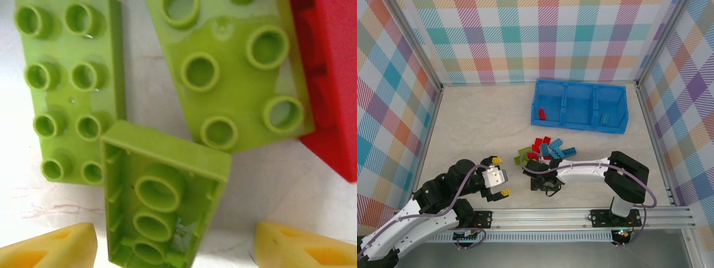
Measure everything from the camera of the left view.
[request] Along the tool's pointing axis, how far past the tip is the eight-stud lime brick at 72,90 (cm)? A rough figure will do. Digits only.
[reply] 1
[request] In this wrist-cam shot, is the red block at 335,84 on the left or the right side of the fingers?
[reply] right
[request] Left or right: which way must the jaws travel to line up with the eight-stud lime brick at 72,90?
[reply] left
